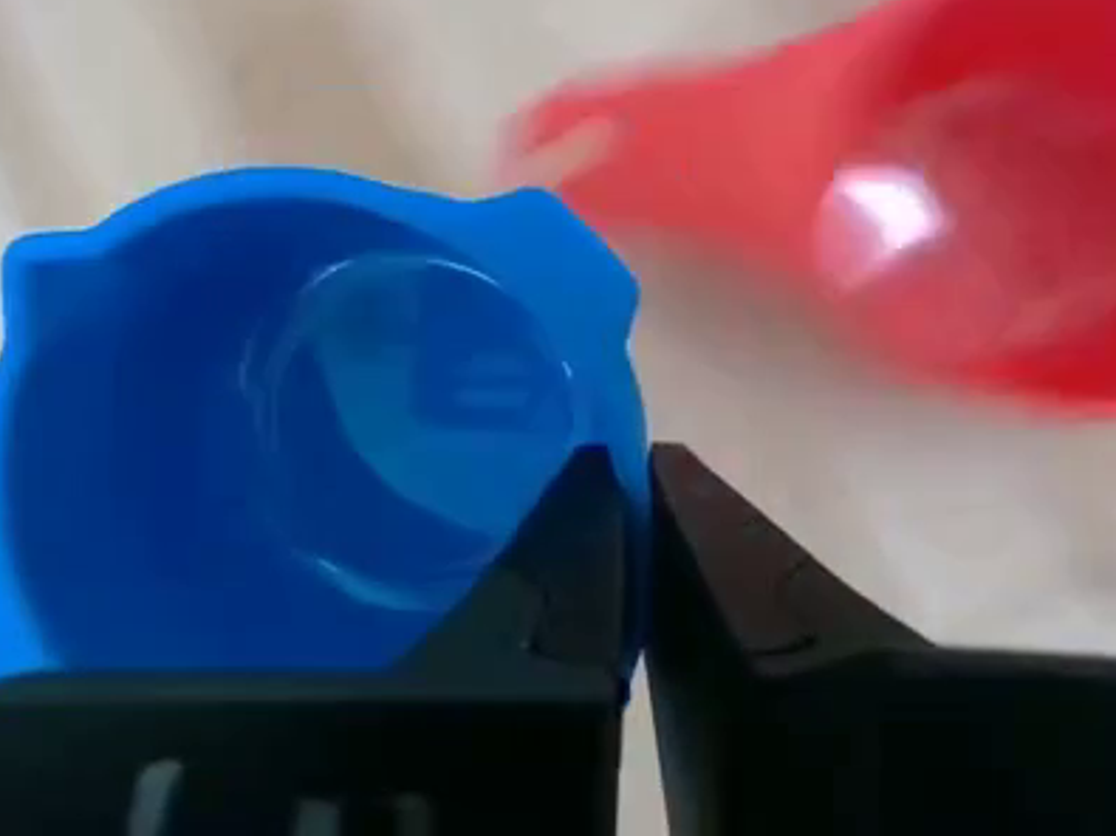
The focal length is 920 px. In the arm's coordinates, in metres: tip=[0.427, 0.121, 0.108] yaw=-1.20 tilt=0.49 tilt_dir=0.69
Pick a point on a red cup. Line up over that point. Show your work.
Red cup: pixel (1015, 162)
Spot straight below the gripper: (647, 459)
Offset right in the image ≈ 0.084 m
Offset up in the image ≈ 0.066 m
Image right, in the arm's axes = (cos(yaw), sin(yaw)) = (cos(-1.20), sin(-1.20)) = (0.362, -0.932)
Image up, in the arm's axes = (-sin(yaw), cos(yaw)) = (0.932, 0.362)
Move = offset right · image right + offset up · image up = 0.084 · (0.362, -0.932) + 0.066 · (0.932, 0.362) = (0.092, -0.054) m
Goal = tip + move = (0.427, 0.121) + (0.092, -0.054) = (0.519, 0.067) m
Distance to move = √(0.092² + (-0.054)²) = 0.107 m
Lined up before the move (within 0.02 m)? 0.107 ≥ 0.02, so no
